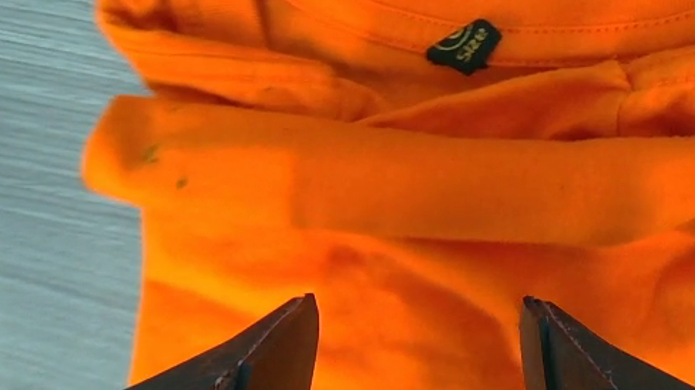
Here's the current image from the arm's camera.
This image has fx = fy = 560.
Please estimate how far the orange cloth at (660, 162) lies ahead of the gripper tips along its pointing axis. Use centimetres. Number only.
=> 1.2
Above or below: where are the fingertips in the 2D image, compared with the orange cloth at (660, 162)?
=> below
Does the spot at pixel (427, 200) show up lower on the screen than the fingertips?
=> no
